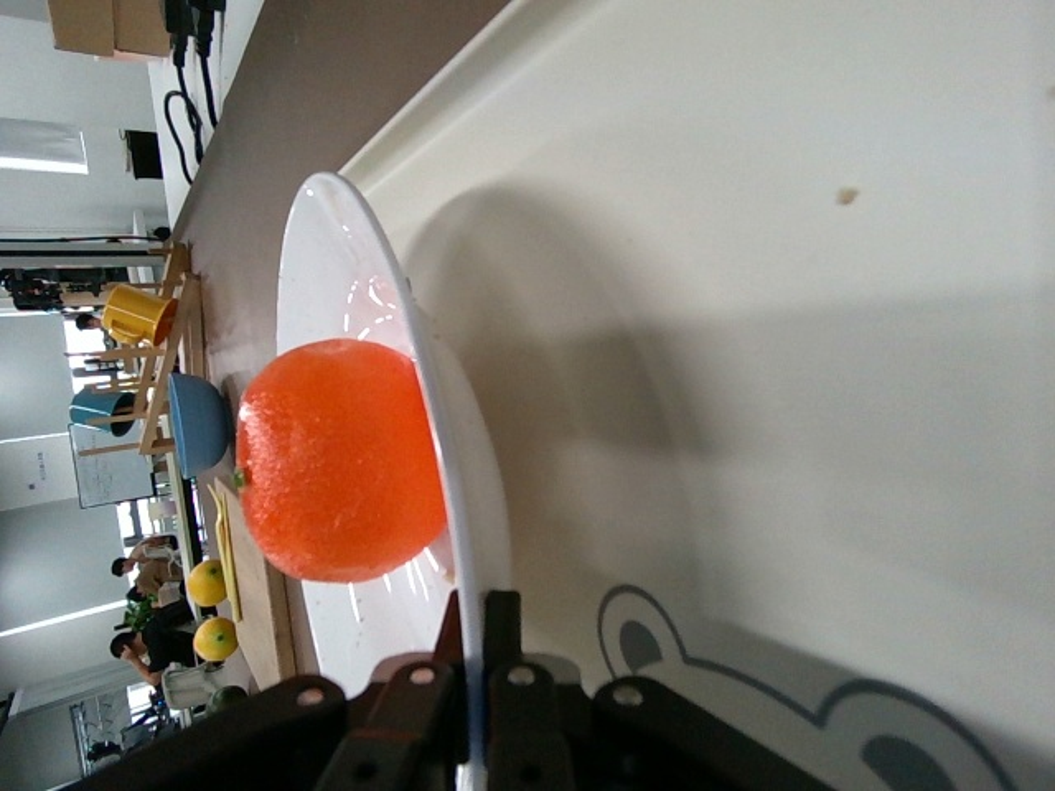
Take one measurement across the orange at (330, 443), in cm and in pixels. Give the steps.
True size ≈ 6.7 cm
Edge pixels: (309, 345), (360, 580)
Size in pixels = √((360 - 309)² + (580 - 345)²) = 240 px
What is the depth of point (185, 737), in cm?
9.9
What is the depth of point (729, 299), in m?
0.128
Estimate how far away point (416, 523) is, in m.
0.172
